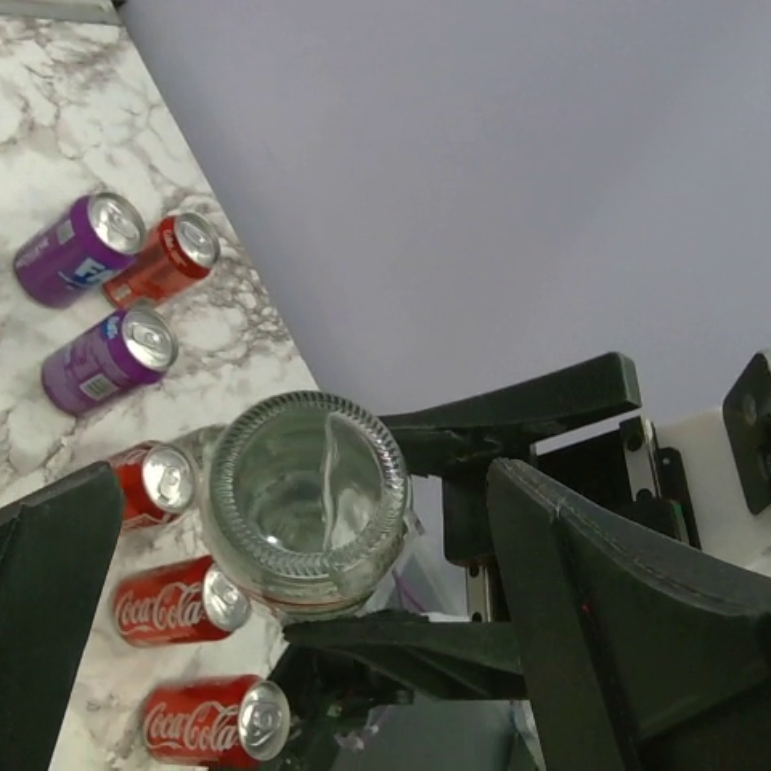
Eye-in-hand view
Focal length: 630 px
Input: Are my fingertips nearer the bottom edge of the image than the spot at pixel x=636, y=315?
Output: Yes
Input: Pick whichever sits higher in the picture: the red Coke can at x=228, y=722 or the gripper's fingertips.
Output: The gripper's fingertips
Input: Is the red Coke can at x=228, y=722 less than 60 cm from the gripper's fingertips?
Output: Yes
